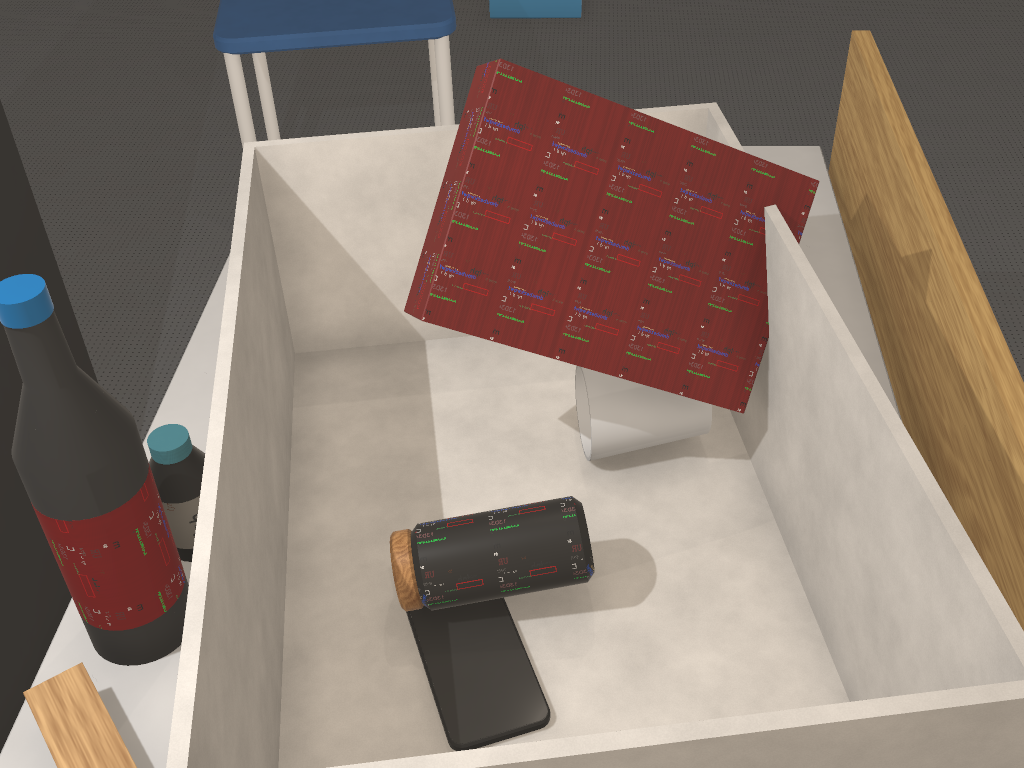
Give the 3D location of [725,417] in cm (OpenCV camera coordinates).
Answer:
(18.5, 2.9, 98.6)

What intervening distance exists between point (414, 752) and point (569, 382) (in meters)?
0.39

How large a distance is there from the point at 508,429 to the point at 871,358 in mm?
347

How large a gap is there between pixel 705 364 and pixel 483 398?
0.792 ft

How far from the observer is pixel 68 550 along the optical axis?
2.407 ft

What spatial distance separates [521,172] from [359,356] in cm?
34.8

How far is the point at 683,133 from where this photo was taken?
80.9 centimetres

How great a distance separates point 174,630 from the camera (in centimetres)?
81.0

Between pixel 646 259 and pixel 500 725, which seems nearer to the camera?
pixel 500 725

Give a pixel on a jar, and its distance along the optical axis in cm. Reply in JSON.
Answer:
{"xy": [492, 555], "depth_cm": 78.4}

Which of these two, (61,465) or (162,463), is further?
(162,463)

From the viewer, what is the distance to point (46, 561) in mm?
1544

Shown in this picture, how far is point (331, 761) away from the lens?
0.74 meters

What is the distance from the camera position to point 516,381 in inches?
40.65

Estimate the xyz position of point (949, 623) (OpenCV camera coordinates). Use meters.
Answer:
(0.231, 0.126, 0.598)

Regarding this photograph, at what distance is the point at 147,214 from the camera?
2.46 meters

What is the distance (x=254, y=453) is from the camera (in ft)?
2.53

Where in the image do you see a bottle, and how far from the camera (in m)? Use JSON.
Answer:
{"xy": [92, 489], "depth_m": 0.702}

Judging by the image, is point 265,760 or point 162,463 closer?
point 265,760
